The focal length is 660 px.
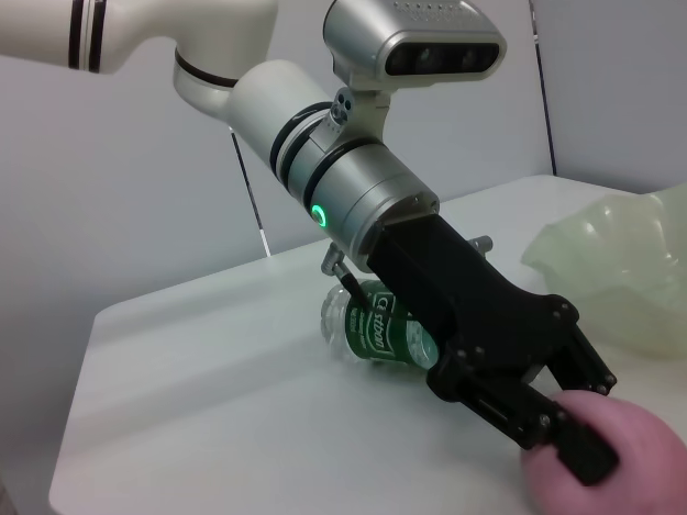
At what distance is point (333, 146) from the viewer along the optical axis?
36.5 cm

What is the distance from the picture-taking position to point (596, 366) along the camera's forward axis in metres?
0.33

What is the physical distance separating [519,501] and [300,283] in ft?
1.37

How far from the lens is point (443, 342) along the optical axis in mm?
319

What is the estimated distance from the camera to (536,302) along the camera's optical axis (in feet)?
1.07

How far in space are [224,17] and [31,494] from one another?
0.74 metres

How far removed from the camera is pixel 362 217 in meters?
0.35

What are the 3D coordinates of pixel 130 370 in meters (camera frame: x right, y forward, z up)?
(-0.190, 0.598, -0.101)

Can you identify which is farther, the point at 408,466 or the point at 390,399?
the point at 390,399

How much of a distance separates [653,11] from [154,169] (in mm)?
564

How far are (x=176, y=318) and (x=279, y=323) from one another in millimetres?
142

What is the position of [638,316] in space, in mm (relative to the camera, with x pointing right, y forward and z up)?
(170, 387, -34)

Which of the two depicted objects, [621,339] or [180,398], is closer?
[621,339]

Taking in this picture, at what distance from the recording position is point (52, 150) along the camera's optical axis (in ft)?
2.53

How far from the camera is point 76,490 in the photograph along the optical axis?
43.4 cm

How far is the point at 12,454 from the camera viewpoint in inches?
33.74

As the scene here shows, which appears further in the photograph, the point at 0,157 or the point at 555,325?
the point at 0,157

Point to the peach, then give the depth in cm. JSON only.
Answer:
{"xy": [627, 461], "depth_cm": 26.7}
